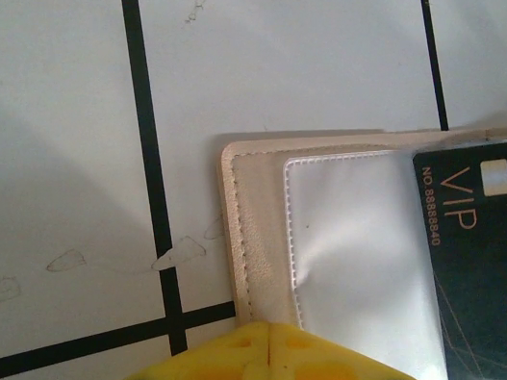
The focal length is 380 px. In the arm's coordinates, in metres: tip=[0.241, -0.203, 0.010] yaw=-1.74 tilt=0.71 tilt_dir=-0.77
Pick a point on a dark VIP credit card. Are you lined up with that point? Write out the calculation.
Dark VIP credit card: pixel (495, 199)
Where the gripper would land if lowered vertically: (260, 339)
Offset right in the picture: about 0.076 m
Offset up in the picture: about 0.038 m
Picture right, in the arm's axes = (cos(yaw), sin(yaw)) = (cos(-1.74), sin(-1.74)) = (-0.168, -0.986)
Picture up, in the arm's axes = (-sin(yaw), cos(yaw)) = (0.986, -0.168)
Move = offset right * picture right + offset up * picture up = 0.076 * (-0.168, -0.986) + 0.038 * (0.986, -0.168) = (0.025, -0.081) m
Goal = tip + move = (0.241, -0.203) + (0.025, -0.081) = (0.266, -0.284) m
Length of the move = sqrt(0.025^2 + (-0.081)^2) = 0.085 m
Lined up (within 0.02 m)? 0.085 >= 0.02, so no
